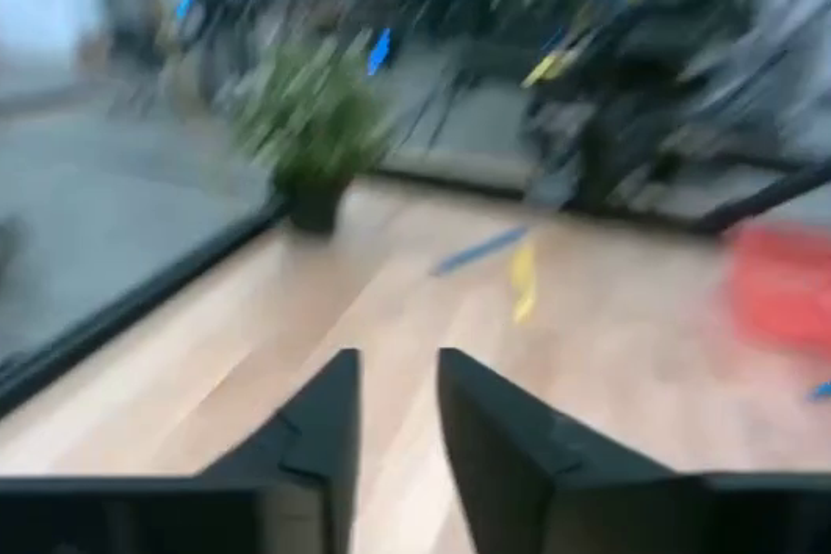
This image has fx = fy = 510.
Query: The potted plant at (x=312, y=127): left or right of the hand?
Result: left
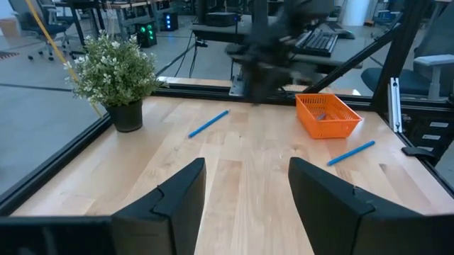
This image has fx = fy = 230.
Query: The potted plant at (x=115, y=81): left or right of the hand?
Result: left
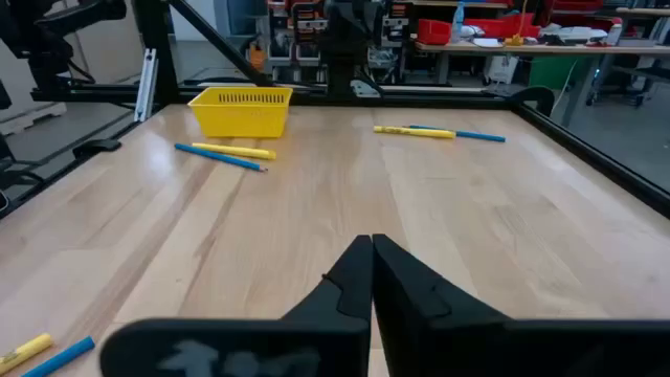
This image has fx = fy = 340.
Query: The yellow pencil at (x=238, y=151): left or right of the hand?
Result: left
